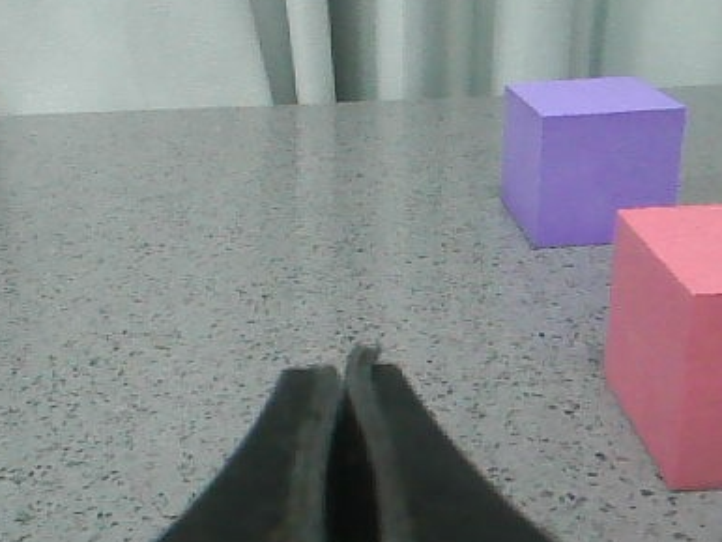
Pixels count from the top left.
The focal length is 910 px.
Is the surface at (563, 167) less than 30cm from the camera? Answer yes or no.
No.
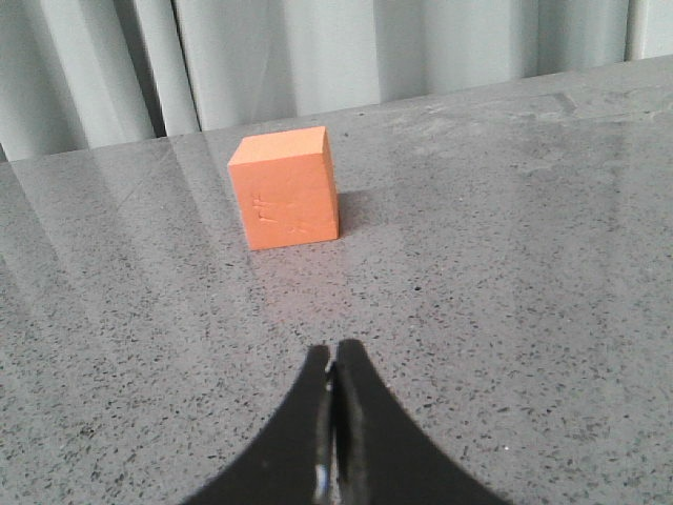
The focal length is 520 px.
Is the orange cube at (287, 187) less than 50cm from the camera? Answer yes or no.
Yes.
